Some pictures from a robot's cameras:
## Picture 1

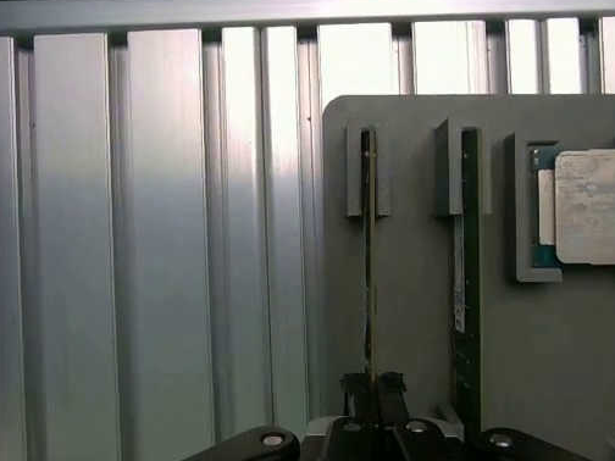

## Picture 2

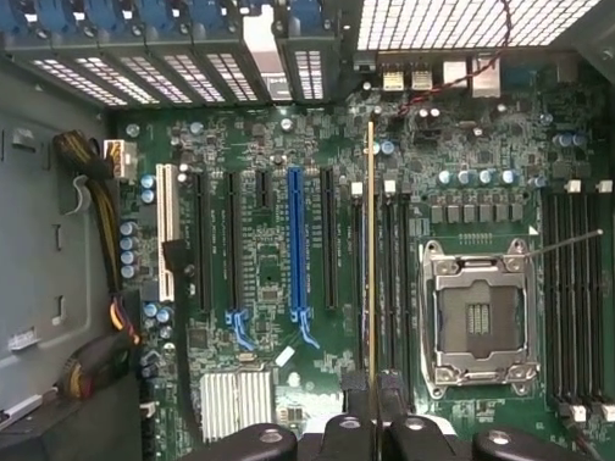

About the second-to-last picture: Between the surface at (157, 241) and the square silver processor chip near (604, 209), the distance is 17.6 cm.
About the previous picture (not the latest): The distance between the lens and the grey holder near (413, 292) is 18.9 cm.
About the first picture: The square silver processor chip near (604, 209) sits 17.2 cm from the camera.
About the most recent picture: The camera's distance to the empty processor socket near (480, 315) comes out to 31.0 cm.
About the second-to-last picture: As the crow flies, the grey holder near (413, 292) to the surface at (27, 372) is 16.3 cm.
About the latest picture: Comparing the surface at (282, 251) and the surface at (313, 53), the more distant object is the surface at (282, 251).
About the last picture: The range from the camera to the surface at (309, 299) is 31.9 cm.
